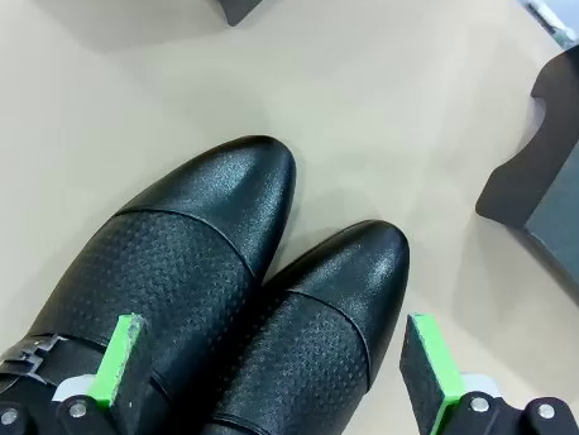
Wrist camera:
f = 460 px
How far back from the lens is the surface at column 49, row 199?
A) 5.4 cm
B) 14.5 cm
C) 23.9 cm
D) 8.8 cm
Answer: C
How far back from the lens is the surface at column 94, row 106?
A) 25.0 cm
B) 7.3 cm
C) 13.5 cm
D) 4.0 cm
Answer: A
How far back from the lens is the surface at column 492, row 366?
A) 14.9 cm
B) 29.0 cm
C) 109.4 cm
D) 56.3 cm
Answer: B
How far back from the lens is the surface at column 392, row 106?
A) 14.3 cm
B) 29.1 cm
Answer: B
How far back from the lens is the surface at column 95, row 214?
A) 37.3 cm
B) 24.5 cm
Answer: B
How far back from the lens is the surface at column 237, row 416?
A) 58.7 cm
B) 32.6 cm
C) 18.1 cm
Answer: C
